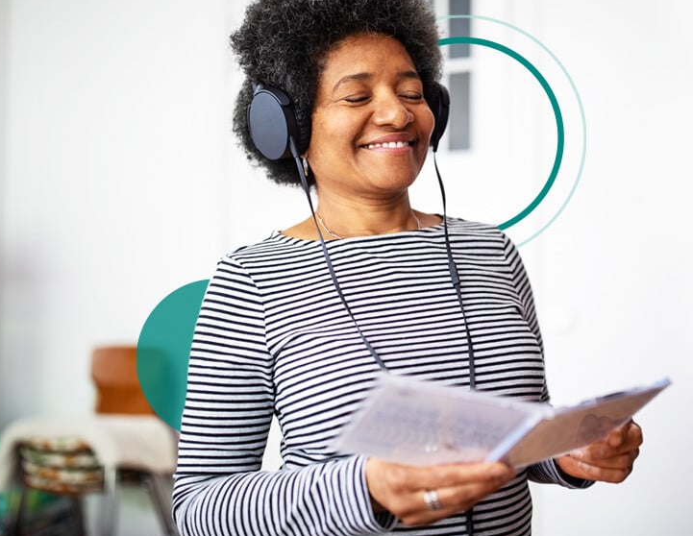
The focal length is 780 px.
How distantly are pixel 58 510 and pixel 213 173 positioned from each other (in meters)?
1.41

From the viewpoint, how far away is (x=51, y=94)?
2.95 m

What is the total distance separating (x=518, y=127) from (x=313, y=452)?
1222 mm

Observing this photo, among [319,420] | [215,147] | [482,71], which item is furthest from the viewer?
[215,147]

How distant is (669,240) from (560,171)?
51 cm

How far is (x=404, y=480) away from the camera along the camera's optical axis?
654 millimetres

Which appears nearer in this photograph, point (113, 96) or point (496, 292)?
point (496, 292)

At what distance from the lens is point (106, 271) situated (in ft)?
9.41

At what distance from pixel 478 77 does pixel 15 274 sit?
217cm

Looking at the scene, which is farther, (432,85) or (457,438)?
(432,85)

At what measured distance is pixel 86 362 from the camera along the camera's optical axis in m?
2.96

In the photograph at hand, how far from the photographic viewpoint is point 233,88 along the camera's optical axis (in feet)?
8.14

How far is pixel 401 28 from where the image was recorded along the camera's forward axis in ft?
3.37

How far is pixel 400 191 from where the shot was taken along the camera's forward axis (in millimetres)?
1018

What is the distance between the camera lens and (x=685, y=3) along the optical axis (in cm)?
181

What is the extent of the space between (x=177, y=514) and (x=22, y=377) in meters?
2.48

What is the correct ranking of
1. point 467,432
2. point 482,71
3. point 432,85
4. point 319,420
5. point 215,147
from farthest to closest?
point 215,147 > point 482,71 > point 432,85 > point 319,420 > point 467,432

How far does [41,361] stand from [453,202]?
2091 mm

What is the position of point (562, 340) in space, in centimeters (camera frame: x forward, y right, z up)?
(199, 55, -19)

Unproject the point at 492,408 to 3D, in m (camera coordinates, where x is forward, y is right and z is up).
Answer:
(0.58, 0.11, -0.10)

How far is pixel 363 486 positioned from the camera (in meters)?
0.72

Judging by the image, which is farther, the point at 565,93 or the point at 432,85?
the point at 565,93

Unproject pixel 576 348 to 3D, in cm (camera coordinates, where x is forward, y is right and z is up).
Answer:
(198, 58, -20)
